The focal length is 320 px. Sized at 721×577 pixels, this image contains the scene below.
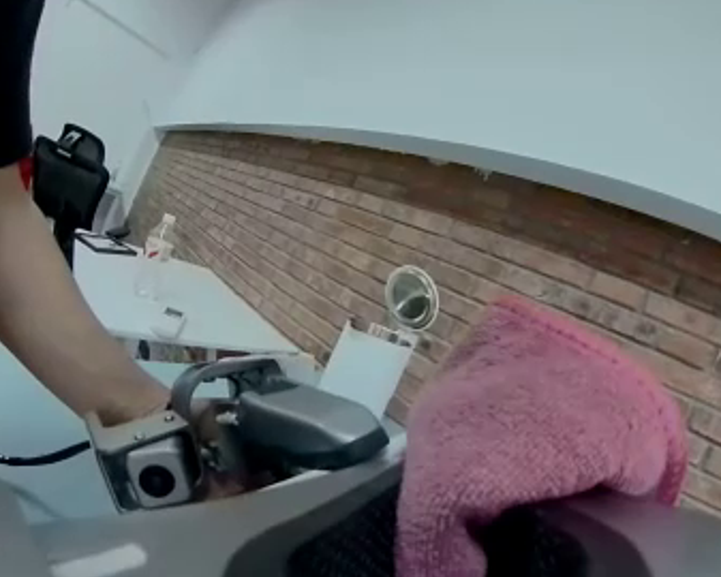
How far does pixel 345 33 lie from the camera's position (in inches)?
45.63

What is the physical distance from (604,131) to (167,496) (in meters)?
0.78

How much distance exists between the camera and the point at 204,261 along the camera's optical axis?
1.62m

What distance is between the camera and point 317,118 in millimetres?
1067

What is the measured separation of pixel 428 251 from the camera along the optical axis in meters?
0.82

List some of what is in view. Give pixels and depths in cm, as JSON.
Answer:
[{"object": "pink cloth", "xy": [538, 430], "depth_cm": 6.5}]

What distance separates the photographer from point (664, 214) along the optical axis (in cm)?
43.6

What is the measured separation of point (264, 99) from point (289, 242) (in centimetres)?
75.8

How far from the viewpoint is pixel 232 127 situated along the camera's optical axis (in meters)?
1.65

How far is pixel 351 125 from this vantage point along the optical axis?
3.081ft

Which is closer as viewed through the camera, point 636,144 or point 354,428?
point 354,428

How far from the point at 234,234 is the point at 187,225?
25.33 inches

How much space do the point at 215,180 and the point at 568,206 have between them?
1823 mm

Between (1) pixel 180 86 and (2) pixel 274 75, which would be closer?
(2) pixel 274 75

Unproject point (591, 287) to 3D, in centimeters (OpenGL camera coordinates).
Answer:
(46.7, 0.7, -54.9)

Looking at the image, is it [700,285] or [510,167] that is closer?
[700,285]

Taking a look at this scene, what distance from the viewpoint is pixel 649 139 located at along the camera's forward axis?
42.0cm

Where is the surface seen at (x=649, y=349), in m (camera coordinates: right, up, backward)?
(0.541, -0.115, -0.450)
